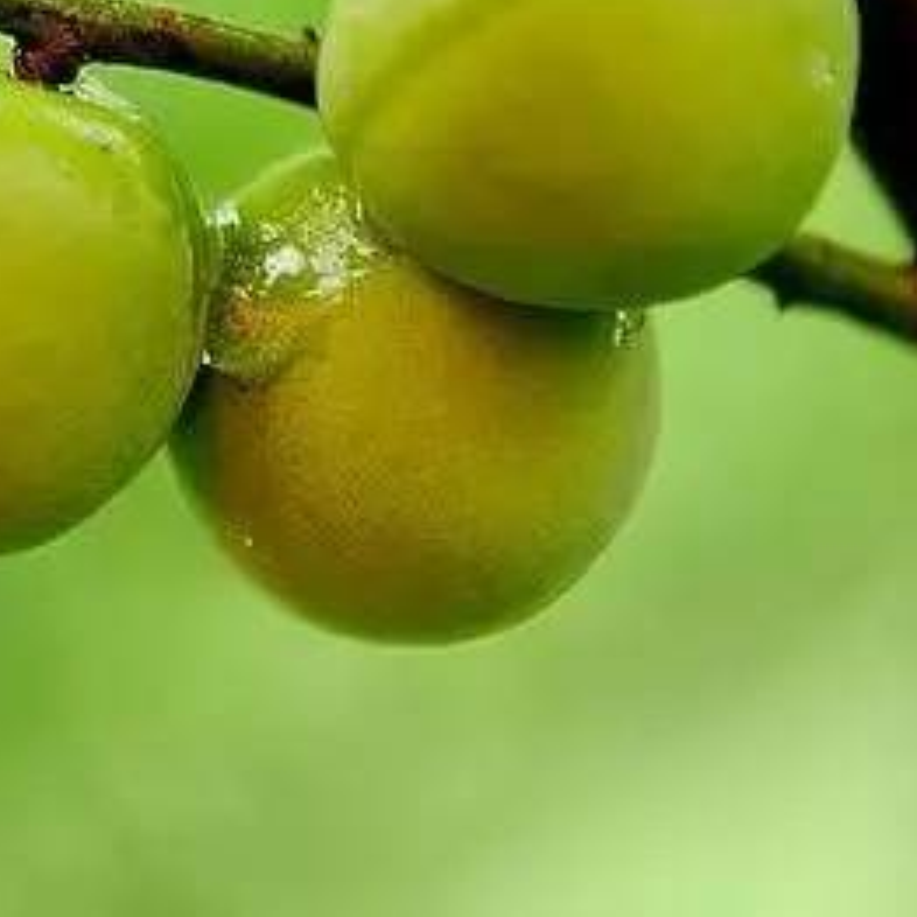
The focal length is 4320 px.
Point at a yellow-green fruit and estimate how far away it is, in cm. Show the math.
Pixel: (589, 54)
Endpoints: (323, 96), (848, 19)
Span in pixels = √((848 - 323)² + (96 - 19)²) = 531 px
Actual span ≈ 3.5 cm
Distance from the camera = focal length · actual span / span in pixels = 4320 · 3.5 / 531 = 28.5 cm
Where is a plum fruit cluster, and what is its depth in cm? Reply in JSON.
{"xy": [334, 285], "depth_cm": 30.9}
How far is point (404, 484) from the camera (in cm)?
30.8
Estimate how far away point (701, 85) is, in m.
0.282
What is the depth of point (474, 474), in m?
0.307
